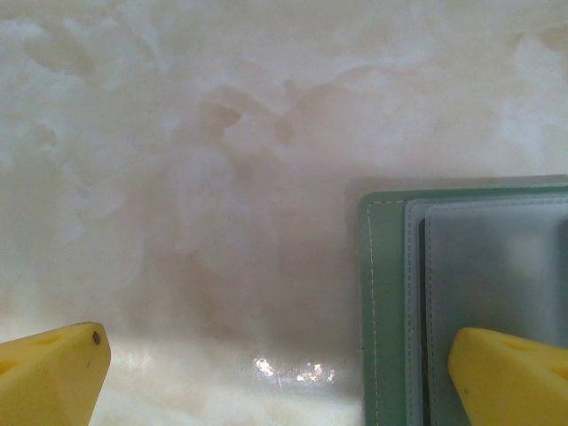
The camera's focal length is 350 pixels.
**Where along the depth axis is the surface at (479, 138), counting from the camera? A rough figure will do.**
97 mm

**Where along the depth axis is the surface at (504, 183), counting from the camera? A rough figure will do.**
96 mm

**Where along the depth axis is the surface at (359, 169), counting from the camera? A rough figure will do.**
104 mm

